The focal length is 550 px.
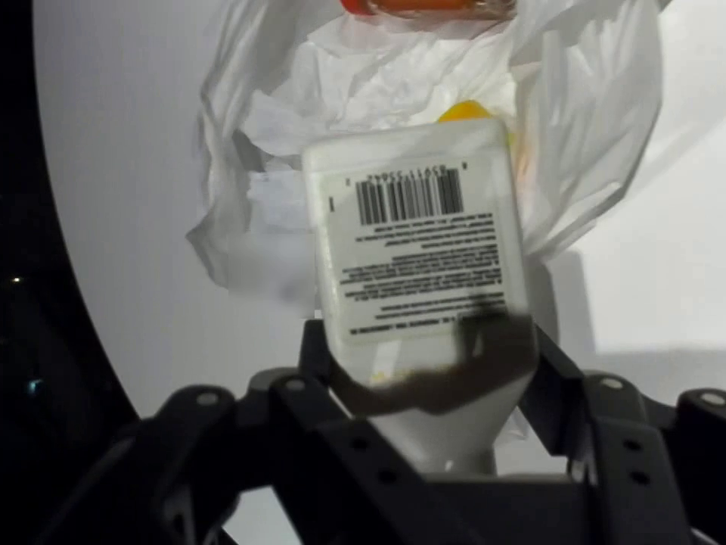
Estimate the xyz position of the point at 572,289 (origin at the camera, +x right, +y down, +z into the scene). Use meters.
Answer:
(0.124, 0.010, 0.342)

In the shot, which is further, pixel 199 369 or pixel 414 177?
pixel 199 369

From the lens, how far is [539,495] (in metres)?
0.094

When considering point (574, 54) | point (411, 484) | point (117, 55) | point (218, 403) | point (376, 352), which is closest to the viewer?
point (411, 484)

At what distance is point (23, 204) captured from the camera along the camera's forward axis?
166.3cm

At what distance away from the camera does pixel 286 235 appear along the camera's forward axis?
1.377 feet

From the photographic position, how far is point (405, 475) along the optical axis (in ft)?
0.287

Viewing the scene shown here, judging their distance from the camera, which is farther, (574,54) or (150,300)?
(150,300)

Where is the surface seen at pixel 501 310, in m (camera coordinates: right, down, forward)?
(0.035, 0.010, 0.145)

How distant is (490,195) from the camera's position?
5.76 inches

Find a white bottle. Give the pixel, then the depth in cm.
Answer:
[417,234], 14.6 cm

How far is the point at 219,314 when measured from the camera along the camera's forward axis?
54.9cm

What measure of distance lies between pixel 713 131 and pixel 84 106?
0.627 metres

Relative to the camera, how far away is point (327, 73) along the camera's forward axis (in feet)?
1.220

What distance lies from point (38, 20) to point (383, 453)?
792 millimetres

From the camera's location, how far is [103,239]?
0.665m

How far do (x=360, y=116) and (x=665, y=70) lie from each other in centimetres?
17.0

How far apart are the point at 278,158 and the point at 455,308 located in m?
0.308
